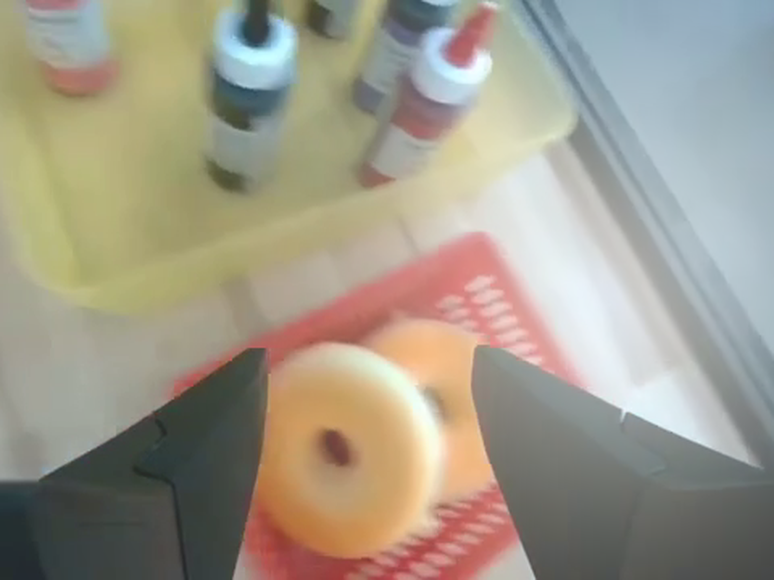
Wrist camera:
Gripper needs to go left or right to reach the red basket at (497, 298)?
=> Right.
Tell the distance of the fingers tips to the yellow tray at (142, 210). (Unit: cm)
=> Roughly 19 centimeters.
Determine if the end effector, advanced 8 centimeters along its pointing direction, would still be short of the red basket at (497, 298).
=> Yes.
